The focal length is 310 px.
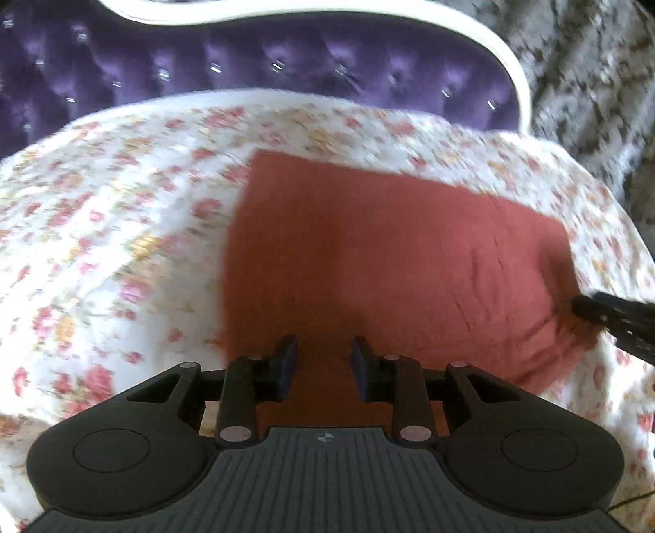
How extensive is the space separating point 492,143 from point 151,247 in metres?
0.539

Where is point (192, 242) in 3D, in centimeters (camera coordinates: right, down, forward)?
(-10.8, -2.6, 23.2)

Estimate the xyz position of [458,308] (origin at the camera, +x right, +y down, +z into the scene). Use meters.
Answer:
(0.092, 0.023, 0.196)

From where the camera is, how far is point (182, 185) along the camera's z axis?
0.272 m

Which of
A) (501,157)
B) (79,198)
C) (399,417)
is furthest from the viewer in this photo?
(501,157)

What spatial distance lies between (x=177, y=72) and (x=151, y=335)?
457mm

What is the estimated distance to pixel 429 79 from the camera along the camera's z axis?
0.423 m

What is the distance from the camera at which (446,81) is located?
42.6cm

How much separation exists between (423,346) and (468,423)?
0.122m

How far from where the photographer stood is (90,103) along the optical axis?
0.367 meters

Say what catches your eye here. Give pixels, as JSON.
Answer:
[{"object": "pants", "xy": [368, 254]}]

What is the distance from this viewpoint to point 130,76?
1.208 ft

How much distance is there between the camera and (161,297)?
0.200 m

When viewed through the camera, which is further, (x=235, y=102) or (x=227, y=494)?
(x=235, y=102)

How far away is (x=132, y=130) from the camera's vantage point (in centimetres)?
34.0

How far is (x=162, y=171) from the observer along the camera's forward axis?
0.929 feet

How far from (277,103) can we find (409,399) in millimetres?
445

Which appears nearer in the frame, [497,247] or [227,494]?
[227,494]
